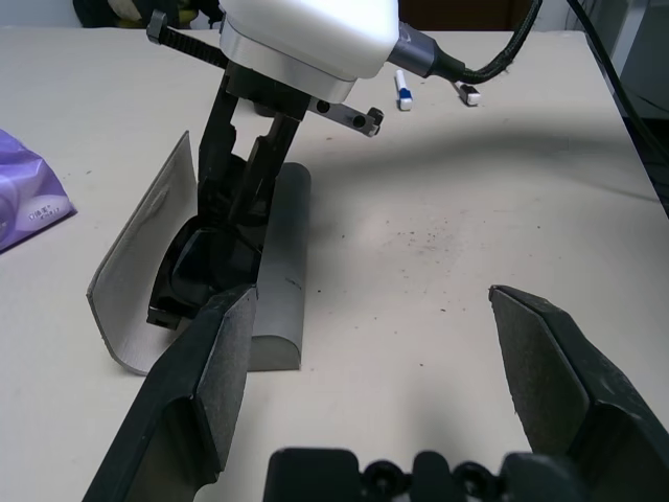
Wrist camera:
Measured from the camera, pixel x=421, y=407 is 0.17 metres away.
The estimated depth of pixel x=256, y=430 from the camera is 0.17 metres.
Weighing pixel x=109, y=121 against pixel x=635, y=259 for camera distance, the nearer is pixel x=635, y=259.
